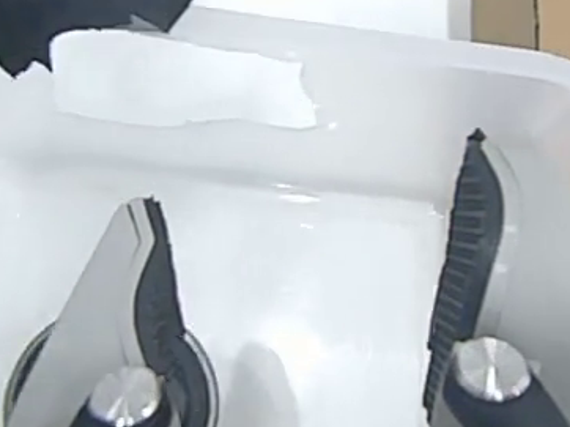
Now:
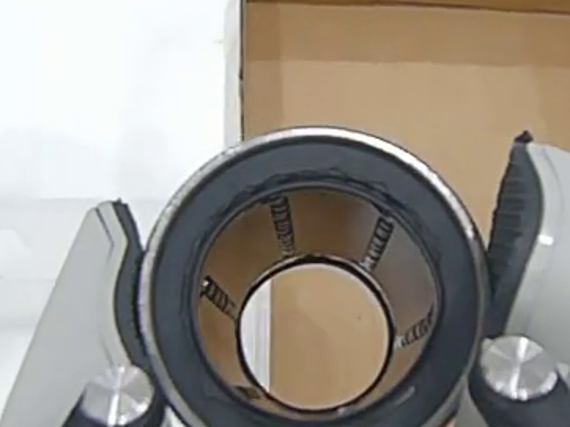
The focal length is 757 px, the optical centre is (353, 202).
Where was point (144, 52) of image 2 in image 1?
out of view
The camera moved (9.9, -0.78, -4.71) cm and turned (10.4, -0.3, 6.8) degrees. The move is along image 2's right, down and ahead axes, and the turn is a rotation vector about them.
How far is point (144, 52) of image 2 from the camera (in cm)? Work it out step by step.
Match in image 1: out of view, so can't triangulate
Depth by eye ≈ 39.5 cm
